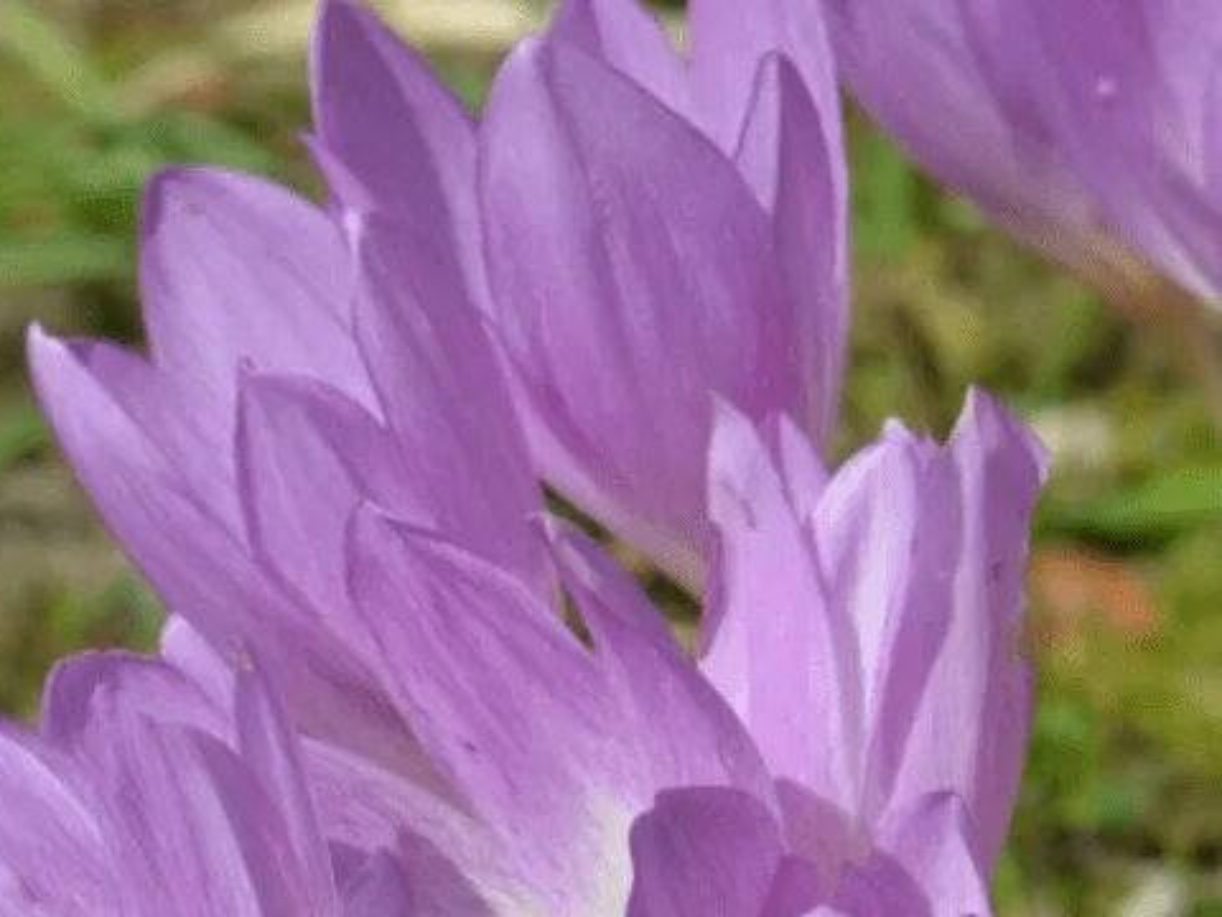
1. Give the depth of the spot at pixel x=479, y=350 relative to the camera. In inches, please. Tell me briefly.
About 16.0 in from the camera.
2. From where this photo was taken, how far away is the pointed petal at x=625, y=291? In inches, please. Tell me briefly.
The camera is 16.2 in from the pointed petal at x=625, y=291.
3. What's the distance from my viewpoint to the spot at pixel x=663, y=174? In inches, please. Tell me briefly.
The spot at pixel x=663, y=174 sits about 16.2 in away.
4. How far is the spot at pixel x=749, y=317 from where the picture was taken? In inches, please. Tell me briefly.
I'd say 16.3 in.
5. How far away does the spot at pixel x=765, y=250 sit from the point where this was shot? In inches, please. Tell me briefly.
Approximately 16.3 in.
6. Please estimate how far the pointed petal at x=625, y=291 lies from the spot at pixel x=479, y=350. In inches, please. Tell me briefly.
About 0.5 in apart.
